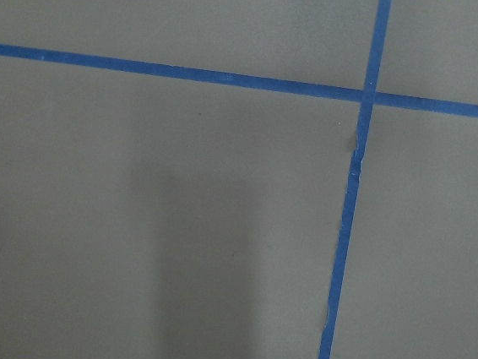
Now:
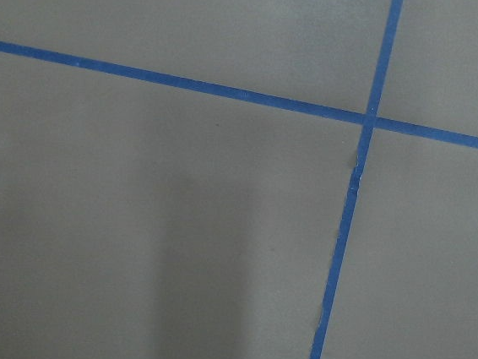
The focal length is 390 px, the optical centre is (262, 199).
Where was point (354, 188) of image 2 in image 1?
[355, 173]
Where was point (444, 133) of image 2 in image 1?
[453, 104]
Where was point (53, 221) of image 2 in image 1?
[33, 230]
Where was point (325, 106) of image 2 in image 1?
[318, 84]
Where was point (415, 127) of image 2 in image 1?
[419, 100]
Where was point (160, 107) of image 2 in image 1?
[136, 99]
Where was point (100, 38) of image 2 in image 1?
[67, 27]
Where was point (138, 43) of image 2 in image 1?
[107, 29]
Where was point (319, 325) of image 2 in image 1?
[326, 325]
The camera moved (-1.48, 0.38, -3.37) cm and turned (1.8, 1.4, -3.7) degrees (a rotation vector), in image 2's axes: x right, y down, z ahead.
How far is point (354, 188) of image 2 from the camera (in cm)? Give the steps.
Match in image 1: (355, 173)
Lens distortion: small
With the camera's turn undone = (355, 173) rotated by (-1.8, -1.4, 3.7) degrees = (346, 191)
Parallax in x = 346 - 354 = -8 px, too small to triangulate
Depth ≈ 36.8 cm
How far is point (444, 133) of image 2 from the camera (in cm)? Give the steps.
Match in image 1: (453, 104)
Lens distortion: small
With the camera's turn undone = (453, 104) rotated by (-1.8, -1.4, 3.7) degrees = (445, 130)
Parallax in y = 130 - 133 = -3 px, too small to triangulate
Depth ≈ 36.0 cm
